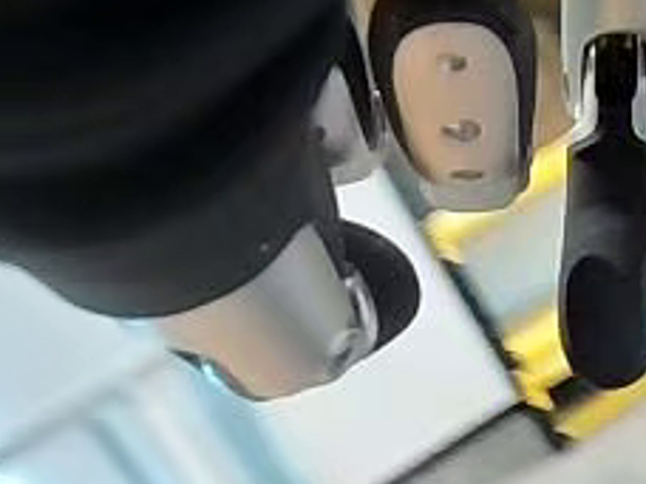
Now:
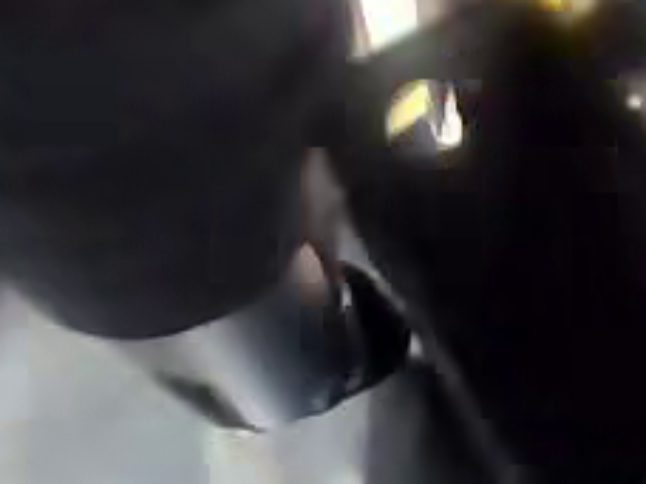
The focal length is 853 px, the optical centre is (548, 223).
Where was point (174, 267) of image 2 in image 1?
on the gripper
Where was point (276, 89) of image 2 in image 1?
on the gripper
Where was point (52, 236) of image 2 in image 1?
on the gripper
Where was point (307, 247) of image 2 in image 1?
on the gripper
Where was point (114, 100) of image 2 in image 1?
on the gripper
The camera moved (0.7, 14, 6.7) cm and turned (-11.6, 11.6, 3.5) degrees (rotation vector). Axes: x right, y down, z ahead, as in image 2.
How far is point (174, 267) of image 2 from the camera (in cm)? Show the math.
Match in image 1: it moves with the camera, so can't triangulate
Depth by eye ≈ 8.1 cm
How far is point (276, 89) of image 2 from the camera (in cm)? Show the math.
Match in image 1: it moves with the camera, so can't triangulate
Depth by eye ≈ 6.9 cm
